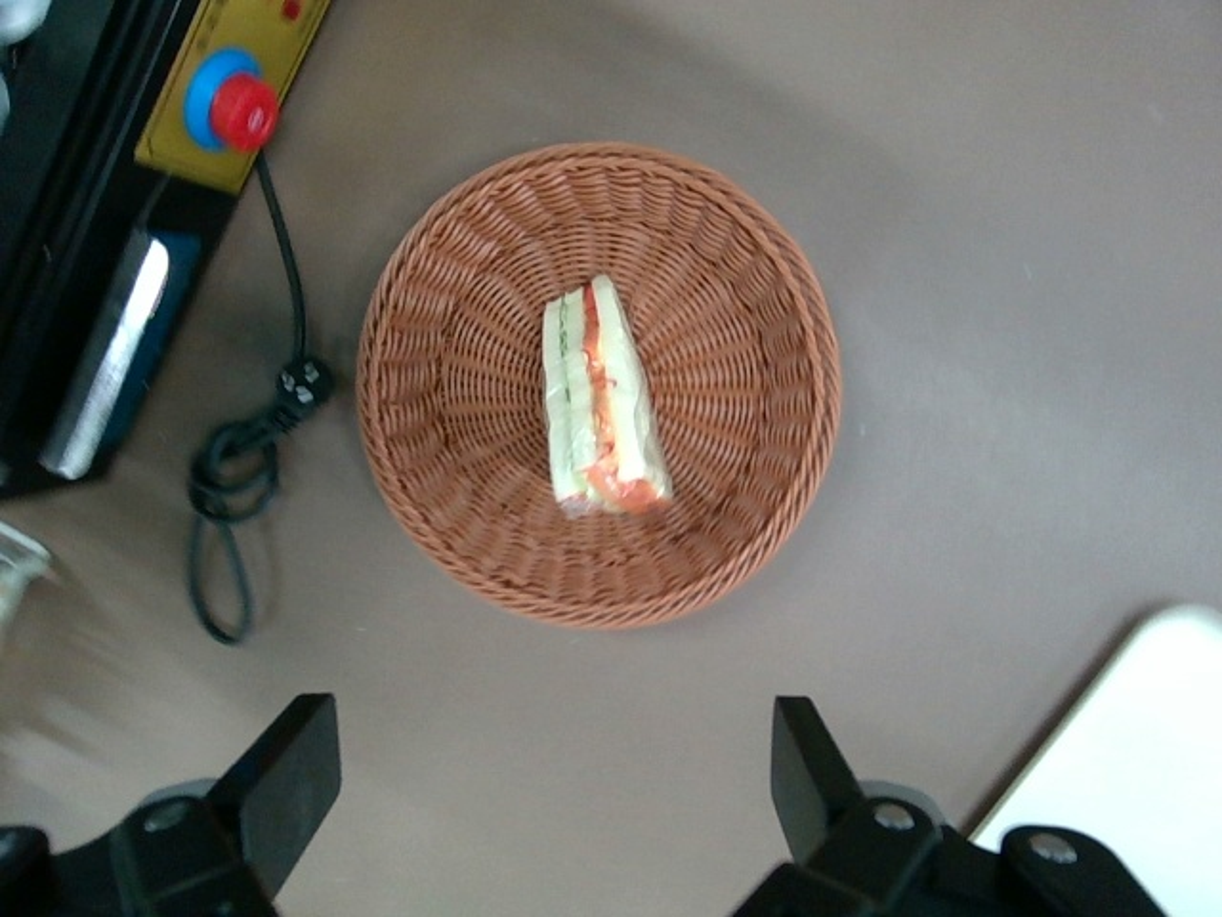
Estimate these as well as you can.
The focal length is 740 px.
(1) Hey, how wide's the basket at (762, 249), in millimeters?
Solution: 292 mm
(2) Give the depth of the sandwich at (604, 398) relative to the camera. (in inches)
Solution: 15.7 in
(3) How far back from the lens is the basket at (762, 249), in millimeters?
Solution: 425 mm
